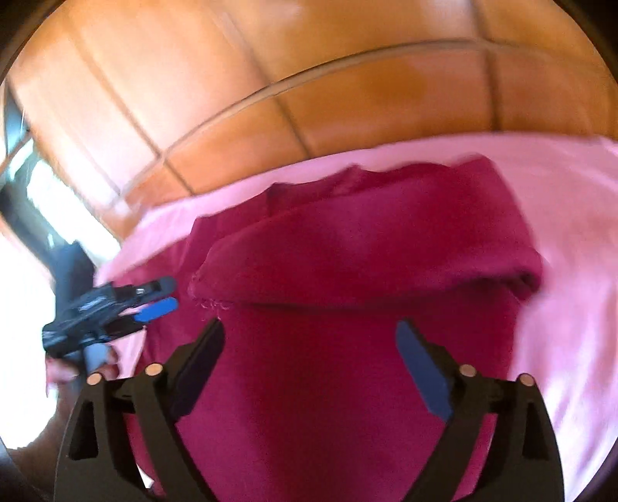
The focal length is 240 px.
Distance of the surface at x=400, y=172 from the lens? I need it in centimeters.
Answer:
It's 25.0 centimeters away.
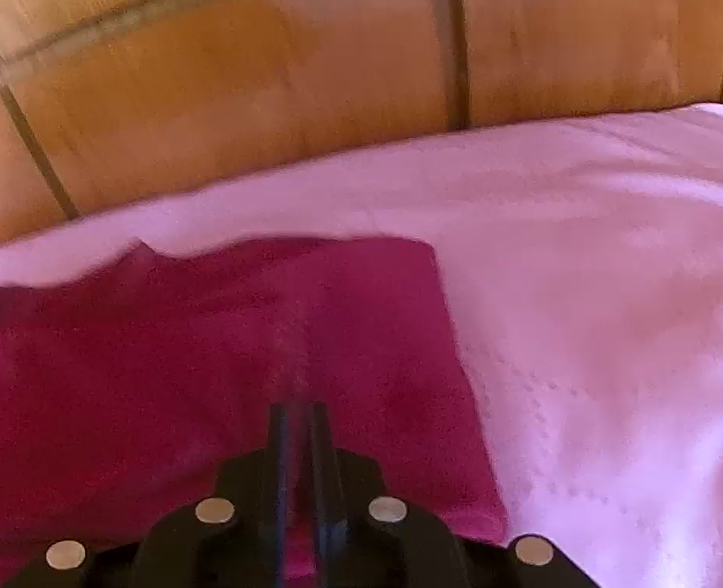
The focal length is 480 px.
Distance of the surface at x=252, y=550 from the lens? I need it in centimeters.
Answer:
It's 6.8 centimeters away.
